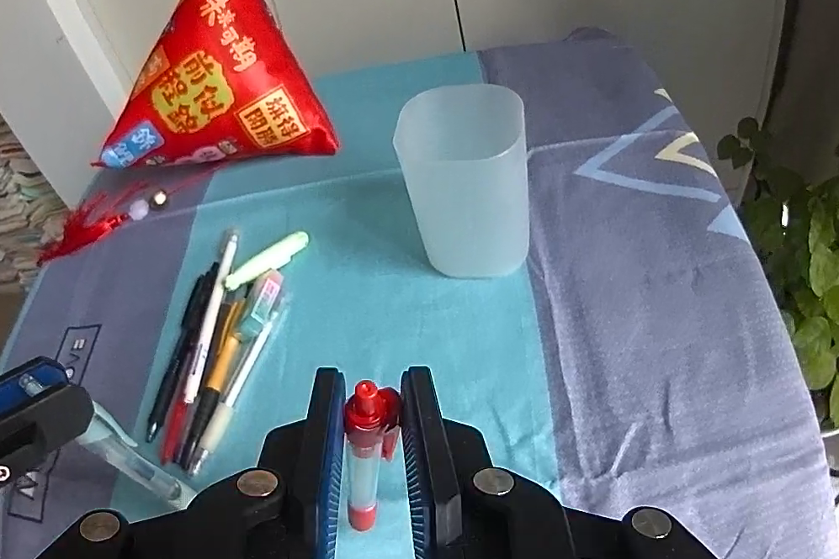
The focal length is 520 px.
If a banner gradually covered the image from the bottom up, which of the red pen near (373, 408) or the frosted cup near (457, 138) would be hidden first?
=> the red pen
Cropping away the lower part of the picture bit by bit, which of the red pen near (373, 408) or the frosted cup near (457, 138) is the last to remain?
=> the frosted cup
If a sonar at the camera pinged, whose echo would come back first, the frosted cup near (457, 138) or the red pen near (373, 408)?
=> the red pen
